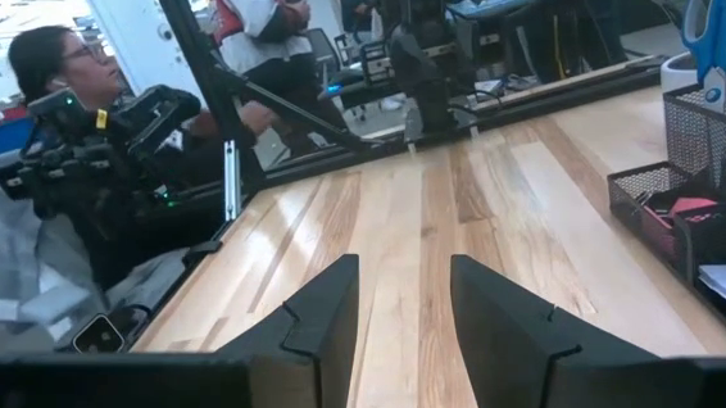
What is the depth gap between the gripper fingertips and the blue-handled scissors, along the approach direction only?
10.0 inches

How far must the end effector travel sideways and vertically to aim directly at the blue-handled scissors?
right by 10.3 inches, then up by 2.6 inches

